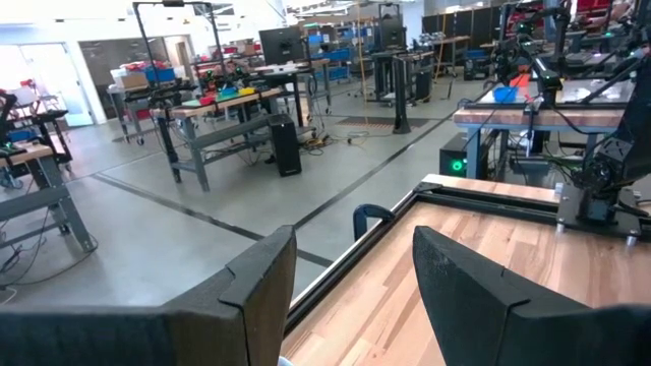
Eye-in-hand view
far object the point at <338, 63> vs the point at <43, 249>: point at <338, 63>
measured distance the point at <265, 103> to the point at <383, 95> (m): 2.91
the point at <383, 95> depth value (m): 6.07
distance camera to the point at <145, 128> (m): 5.99
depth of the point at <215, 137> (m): 3.46
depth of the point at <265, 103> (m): 3.86
